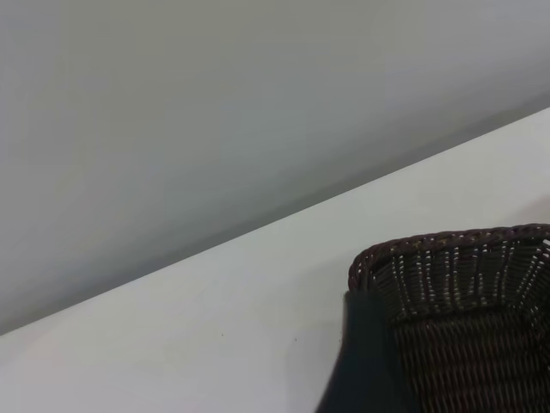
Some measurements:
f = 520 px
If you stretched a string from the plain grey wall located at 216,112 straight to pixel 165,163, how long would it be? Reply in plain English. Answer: They're about 84 mm apart.
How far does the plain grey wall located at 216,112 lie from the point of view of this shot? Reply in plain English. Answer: Maybe 572 mm.
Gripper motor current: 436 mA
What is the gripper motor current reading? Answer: 436 mA
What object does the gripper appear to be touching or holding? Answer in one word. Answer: Basket
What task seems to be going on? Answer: Handling a woven container
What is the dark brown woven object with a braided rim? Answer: A wicker basket
